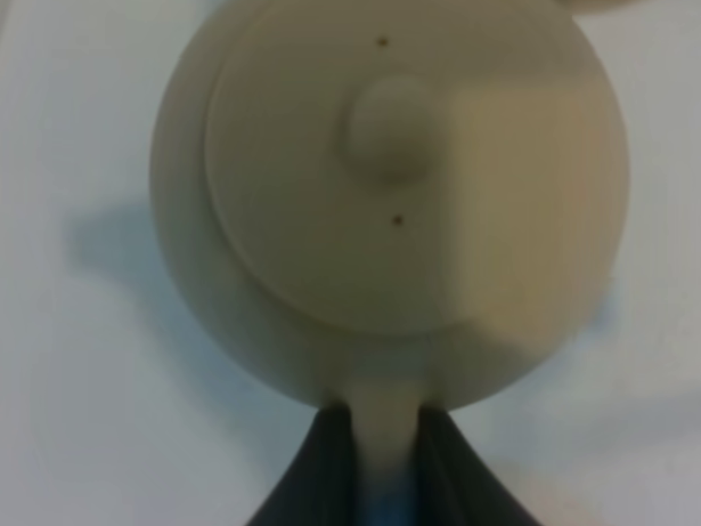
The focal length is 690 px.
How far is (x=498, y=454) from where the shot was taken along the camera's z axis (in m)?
0.218

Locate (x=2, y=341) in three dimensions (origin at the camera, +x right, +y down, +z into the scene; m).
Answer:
(-0.145, 0.033, 0.294)

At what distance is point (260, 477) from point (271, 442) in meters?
0.014

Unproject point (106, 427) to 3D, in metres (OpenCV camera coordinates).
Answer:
(-0.096, 0.065, 0.277)

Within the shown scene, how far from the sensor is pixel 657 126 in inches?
7.78

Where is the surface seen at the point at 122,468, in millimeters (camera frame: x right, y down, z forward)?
(-89, 81, 275)

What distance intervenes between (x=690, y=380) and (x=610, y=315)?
2.8 cm

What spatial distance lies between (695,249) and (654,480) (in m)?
0.068

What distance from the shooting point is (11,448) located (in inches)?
11.60

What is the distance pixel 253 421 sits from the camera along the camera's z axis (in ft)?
0.823

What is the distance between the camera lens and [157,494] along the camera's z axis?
26.9 centimetres

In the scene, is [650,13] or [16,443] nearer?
[650,13]

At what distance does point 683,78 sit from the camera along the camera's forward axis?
19.5 centimetres

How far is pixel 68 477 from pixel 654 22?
0.268 metres

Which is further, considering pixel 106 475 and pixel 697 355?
pixel 106 475

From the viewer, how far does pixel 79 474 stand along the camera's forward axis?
283 mm

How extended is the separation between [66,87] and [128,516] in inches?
6.63

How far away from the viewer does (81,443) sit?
0.282m

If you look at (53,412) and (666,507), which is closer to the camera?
(666,507)

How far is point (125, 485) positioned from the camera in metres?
0.275
